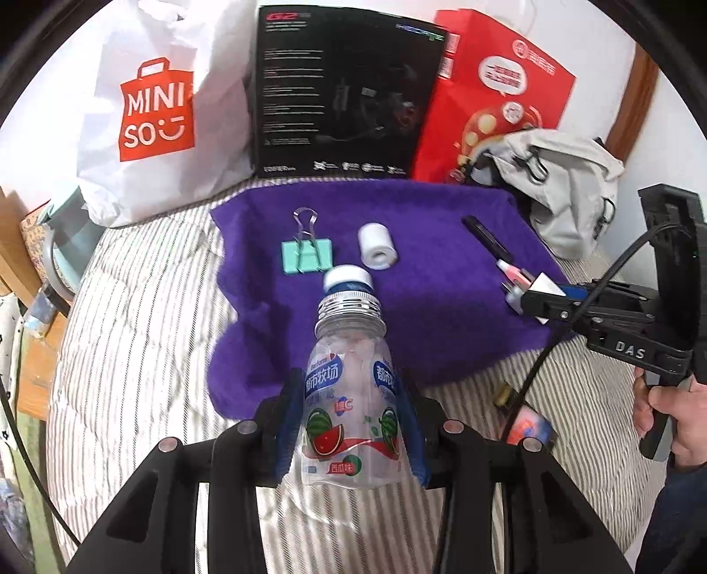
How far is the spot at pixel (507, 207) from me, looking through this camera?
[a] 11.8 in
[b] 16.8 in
a
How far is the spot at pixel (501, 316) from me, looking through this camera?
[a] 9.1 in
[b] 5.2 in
a
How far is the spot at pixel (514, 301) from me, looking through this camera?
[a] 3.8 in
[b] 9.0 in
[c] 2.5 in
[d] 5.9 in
b
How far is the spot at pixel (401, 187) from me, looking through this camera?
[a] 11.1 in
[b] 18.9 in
a
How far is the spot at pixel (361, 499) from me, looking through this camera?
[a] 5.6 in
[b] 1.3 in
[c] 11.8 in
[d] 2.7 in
a
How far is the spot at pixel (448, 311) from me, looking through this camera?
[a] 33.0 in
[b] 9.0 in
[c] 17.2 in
b
